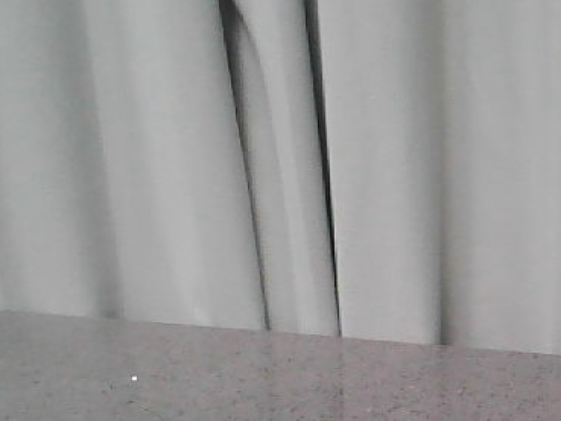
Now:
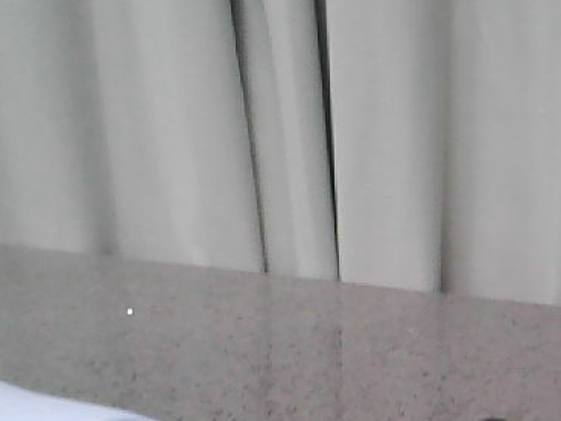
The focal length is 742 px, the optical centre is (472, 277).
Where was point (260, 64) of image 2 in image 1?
[257, 128]
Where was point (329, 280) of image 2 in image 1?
[330, 336]
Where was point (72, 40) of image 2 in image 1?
[72, 110]
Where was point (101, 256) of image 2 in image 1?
[104, 318]
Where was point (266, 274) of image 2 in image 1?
[268, 332]
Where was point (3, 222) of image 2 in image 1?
[8, 288]
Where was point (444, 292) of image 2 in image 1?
[444, 345]
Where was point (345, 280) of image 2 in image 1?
[346, 336]
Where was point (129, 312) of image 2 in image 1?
[134, 378]
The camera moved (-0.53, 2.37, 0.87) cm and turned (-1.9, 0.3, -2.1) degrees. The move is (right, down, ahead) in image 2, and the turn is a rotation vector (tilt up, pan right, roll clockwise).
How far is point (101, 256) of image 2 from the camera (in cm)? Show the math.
In image 1: (104, 318)
Lens distortion: small
Without the rotation = (104, 318) rotated by (1.9, -0.3, 2.1) degrees = (99, 280)
Shift in y = 280 - 256 = 24 px
Pixels from centre = 280 - 277 = 3 px
Depth = (focal length * move down - pixels from centre * move ahead) / shift = (742 * 2.37 - 3 * 0.87) / 24 = (1758.54 - 2.61) / 24 = 1755.93 / 24 = 73.2 cm
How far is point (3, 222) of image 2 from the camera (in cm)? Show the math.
In image 1: (8, 288)
Lens distortion: too large to triangulate
Depth ~ 75.0 cm
